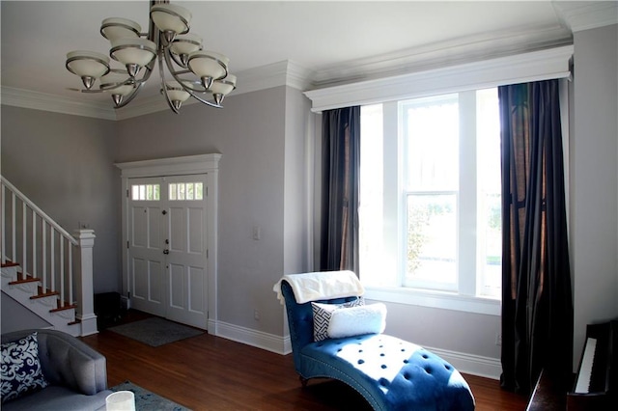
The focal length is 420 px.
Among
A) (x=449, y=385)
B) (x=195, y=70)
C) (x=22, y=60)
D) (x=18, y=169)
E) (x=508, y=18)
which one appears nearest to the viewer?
(x=195, y=70)

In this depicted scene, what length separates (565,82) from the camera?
3209mm

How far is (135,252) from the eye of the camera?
5844 mm

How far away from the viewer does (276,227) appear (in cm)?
427

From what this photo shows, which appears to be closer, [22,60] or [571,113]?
[571,113]

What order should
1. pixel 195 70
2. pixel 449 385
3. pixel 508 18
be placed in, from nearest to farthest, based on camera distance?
pixel 195 70 → pixel 449 385 → pixel 508 18

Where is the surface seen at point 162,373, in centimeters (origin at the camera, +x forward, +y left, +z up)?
(369, 129, -148)

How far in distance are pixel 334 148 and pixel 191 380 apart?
253 centimetres

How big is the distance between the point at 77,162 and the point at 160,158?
131 cm

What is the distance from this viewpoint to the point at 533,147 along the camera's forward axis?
10.7ft

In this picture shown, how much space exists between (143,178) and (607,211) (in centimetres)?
513

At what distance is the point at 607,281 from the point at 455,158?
1517mm

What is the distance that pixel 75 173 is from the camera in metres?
5.72

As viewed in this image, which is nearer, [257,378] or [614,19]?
[614,19]

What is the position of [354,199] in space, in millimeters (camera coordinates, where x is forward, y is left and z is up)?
(4184, -457, 62)

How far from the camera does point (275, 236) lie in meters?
4.27

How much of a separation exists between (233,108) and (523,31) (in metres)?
2.88

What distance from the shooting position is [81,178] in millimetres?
5773

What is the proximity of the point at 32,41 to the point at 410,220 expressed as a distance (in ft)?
12.1

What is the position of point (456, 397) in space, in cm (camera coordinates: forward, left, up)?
(260, -91, -119)

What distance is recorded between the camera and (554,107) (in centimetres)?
319

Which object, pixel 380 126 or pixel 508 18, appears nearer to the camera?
pixel 508 18

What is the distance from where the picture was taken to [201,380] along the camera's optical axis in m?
3.55
